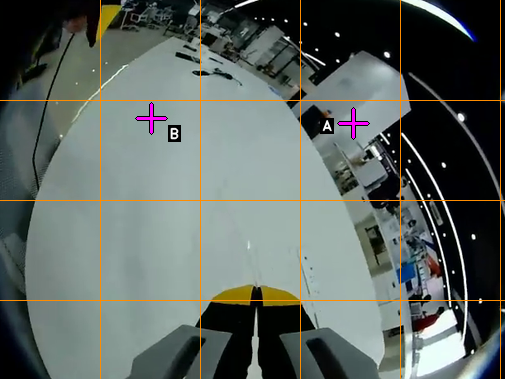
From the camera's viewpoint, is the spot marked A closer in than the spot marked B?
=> No
